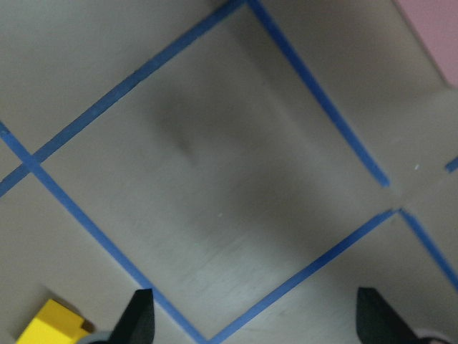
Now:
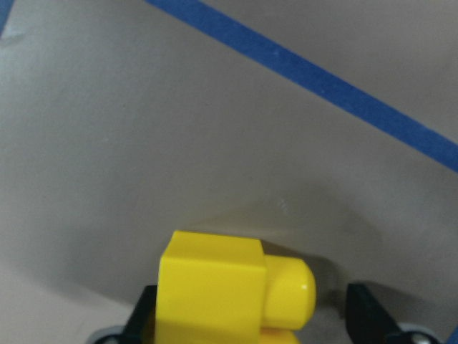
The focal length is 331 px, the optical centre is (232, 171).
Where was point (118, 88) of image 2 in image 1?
[62, 223]
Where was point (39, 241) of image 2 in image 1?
[2, 280]
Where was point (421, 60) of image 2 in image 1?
[205, 249]
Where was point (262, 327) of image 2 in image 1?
out of view
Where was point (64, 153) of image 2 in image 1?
[27, 244]
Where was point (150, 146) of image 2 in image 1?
[70, 252]
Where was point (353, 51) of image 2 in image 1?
[176, 237]
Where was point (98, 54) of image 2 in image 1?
[57, 206]
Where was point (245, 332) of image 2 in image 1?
out of view
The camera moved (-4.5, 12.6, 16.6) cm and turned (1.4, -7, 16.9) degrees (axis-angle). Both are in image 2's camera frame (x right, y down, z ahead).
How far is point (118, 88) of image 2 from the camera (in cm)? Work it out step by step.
In image 1: (62, 223)
Lens distortion: small
With the camera's turn undone = (62, 223) rotated by (-1.4, 7, -16.9) degrees = (131, 268)
Disparity in y = 268 - 88 = 180 px
Pixels from centre = 268 - 171 = 97 px
Depth = (focal length * move down - pixels from centre * move ahead) / disparity = (331 * 12.6 - 97 * 16.6) / 180 = (4170.6 - 1610.2) / 180 = 2560.4 / 180 = 14.2 cm
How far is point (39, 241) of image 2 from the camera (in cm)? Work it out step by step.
In image 1: (2, 280)
Lens distortion: small
With the camera's turn undone = (2, 280) rotated by (-1.4, 7, -16.9) degrees = (94, 335)
Disparity in y = 335 - 241 = 94 px
Pixels from centre = 335 - 171 = 164 px
Depth = (focal length * move down - pixels from centre * move ahead) / disparity = (331 * 12.6 - 164 * 16.6) / 94 = (4170.6 - 2722.4) / 94 = 1448.2 / 94 = 15.4 cm
